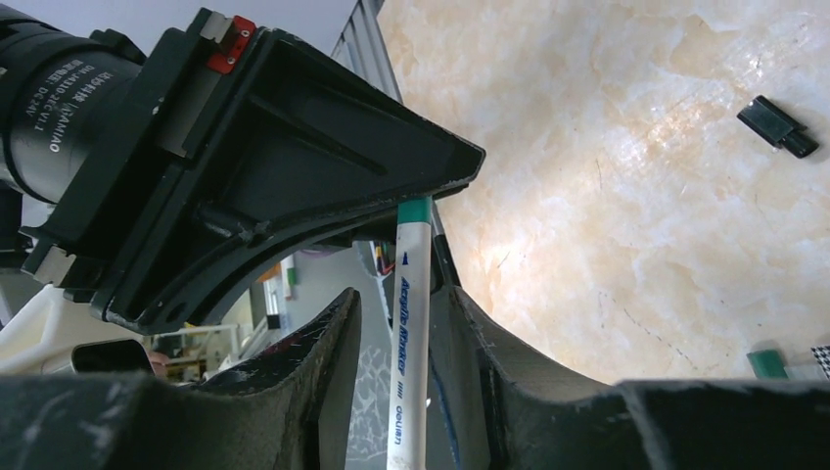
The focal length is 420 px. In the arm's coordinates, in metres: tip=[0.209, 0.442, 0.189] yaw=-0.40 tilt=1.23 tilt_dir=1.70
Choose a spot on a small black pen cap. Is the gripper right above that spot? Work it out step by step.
Small black pen cap: pixel (778, 125)
Going straight down, the gripper lands at: (646, 288)
Gap right in the picture ~ 0.071 m
Gap up in the picture ~ 0.077 m
Picture right, in the arm's axes = (cos(yaw), sin(yaw)) = (cos(-0.40), sin(-0.40)) = (0.921, -0.389)
Picture up, in the arm's axes = (-sin(yaw), cos(yaw)) = (0.389, 0.921)
Move = gap right * picture right + gap up * picture up = 0.071 * (0.921, -0.389) + 0.077 * (0.389, 0.921) = (0.095, 0.043) m
New position = tip + move = (0.209, 0.442) + (0.095, 0.043) = (0.304, 0.485) m
Length of the move = sqrt(0.095**2 + 0.043**2) = 0.104 m
Lined up (within 0.02 m)? 0.104 >= 0.02, so no
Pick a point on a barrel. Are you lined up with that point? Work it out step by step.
Barrel: pixel (409, 334)
Going straight down, the gripper lands at: (646, 288)
Gap right in the picture ~ 0.012 m, ignoring height (the point only appears left of the landing spot because of the viewpoint)
Gap up in the picture ~ -0.011 m
Picture right, in the arm's axes = (cos(yaw), sin(yaw)) = (cos(-0.40), sin(-0.40)) = (0.921, -0.389)
Picture up, in the arm's axes = (-sin(yaw), cos(yaw)) = (0.389, 0.921)
Move = gap right * picture right + gap up * picture up = 0.012 * (0.921, -0.389) + (-0.011) * (0.389, 0.921) = (0.007, -0.015) m
New position = tip + move = (0.209, 0.442) + (0.007, -0.015) = (0.216, 0.427) m
Length of the move = sqrt(0.007**2 + (-0.015)**2) = 0.017 m
Lined up (within 0.02 m)? 0.017 < 0.02, so yes
